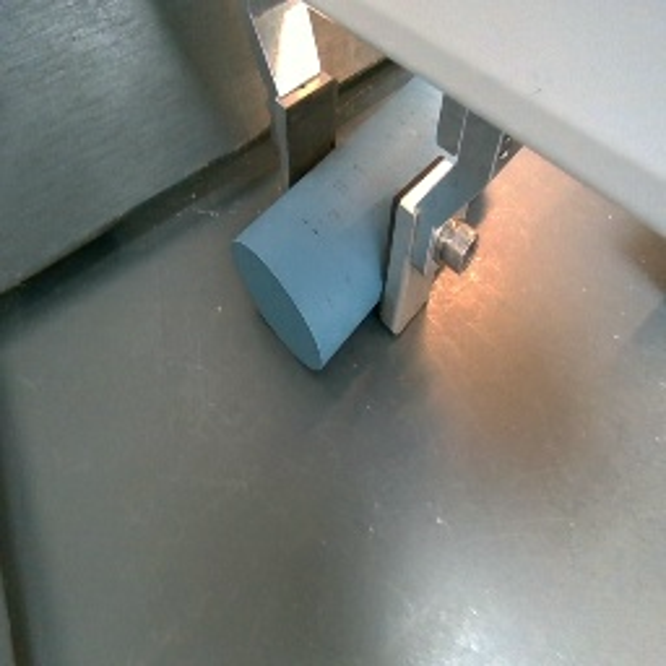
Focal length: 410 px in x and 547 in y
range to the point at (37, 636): 0.10m
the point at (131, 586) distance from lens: 0.11m
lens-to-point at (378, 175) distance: 0.14m
